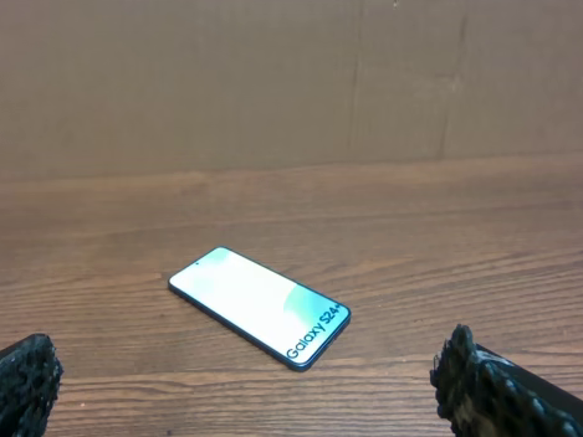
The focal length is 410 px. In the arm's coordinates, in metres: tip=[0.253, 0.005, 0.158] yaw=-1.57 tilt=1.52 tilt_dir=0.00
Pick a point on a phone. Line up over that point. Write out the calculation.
Phone: pixel (291, 319)
Going straight down, the gripper lands: below the picture
Error right in the picture: about 0.027 m
Error up in the picture: about 0.180 m
Picture right, in the arm's axes = (cos(yaw), sin(yaw)) = (cos(-1.57), sin(-1.57)) = (0.001, -1.000)
Picture up, in the arm's axes = (-sin(yaw), cos(yaw)) = (1.000, 0.001)
Move = error right * picture right + error up * picture up = 0.027 * (0.001, -1.000) + 0.180 * (1.000, 0.001) = (0.180, -0.027) m
Target = tip + move = (0.253, 0.005) + (0.180, -0.027) = (0.433, -0.022) m
Distance to move = sqrt(0.180^2 + (-0.027)^2) = 0.182 m
Lined up to begin with (within 0.02 m)? 0.182 >= 0.02, so no
